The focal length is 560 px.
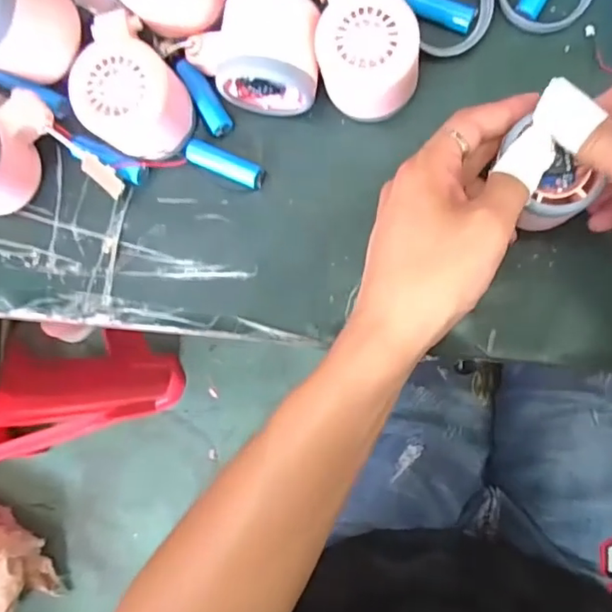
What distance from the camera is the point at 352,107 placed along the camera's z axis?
1.128 ft

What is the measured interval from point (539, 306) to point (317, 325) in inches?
5.56

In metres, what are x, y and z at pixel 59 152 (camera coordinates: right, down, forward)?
(-0.160, -0.101, 0.391)

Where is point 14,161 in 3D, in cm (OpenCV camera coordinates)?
(-17.9, -8.9, 37.1)

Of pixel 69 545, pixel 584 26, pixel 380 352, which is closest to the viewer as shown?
pixel 380 352

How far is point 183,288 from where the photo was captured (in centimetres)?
37.6

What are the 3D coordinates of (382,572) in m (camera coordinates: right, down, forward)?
(0.057, 0.195, 0.403)

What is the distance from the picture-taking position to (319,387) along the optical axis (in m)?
0.279

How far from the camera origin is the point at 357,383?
0.891 feet

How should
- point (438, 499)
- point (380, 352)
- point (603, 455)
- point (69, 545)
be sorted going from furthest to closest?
point (69, 545) > point (438, 499) > point (603, 455) > point (380, 352)

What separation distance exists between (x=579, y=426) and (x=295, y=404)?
0.884ft

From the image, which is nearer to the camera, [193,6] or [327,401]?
[327,401]

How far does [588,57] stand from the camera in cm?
34.2

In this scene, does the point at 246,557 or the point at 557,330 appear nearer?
the point at 246,557

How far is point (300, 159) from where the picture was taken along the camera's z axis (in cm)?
37.3

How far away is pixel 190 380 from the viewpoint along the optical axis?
113.4cm

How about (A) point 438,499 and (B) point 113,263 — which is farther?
(A) point 438,499

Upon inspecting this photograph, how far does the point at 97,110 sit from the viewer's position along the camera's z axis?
0.340 m

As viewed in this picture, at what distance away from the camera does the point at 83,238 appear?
0.391 m

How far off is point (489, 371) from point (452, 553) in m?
0.169

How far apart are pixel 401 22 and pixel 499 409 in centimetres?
34.1

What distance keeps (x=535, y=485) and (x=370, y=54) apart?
0.354m

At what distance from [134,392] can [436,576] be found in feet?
2.631
